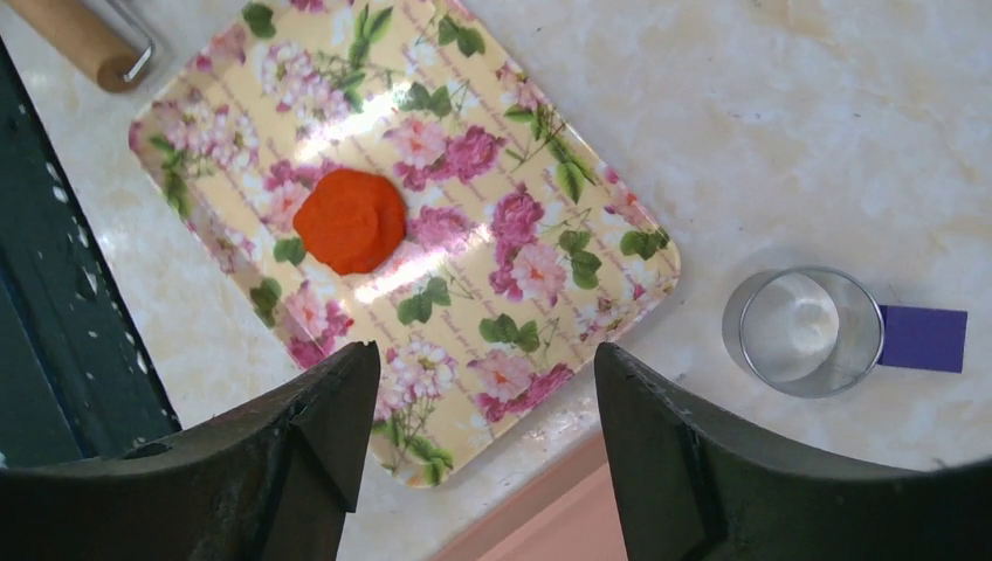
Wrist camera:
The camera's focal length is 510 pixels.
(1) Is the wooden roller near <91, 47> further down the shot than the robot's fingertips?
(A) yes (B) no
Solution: (B) no
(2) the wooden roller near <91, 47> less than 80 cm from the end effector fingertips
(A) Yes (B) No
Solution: (A) Yes
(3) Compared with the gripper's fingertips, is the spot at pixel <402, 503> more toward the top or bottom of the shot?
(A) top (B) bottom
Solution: (B) bottom
